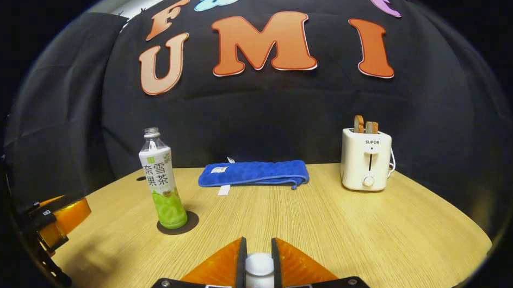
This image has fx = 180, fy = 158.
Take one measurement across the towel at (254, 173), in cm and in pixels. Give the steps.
Actual size ≈ 36.7 cm
Edge pixels: (198, 178), (307, 169)
Size in pixels = sqrt((307 - 198)^2 + (178 - 169)^2) = 109 px
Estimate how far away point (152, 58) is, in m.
0.56
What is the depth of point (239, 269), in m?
0.10
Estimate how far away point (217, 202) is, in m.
0.42
